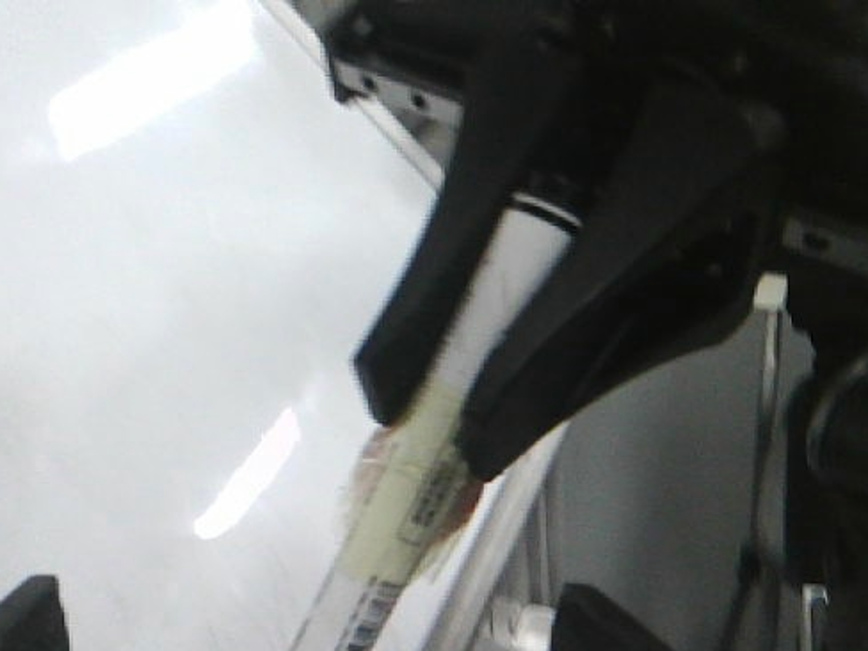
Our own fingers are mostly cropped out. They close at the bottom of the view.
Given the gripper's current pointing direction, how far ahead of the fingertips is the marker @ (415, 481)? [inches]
About 2.1 inches.
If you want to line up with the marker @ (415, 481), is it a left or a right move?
Right, as far as I can tell.
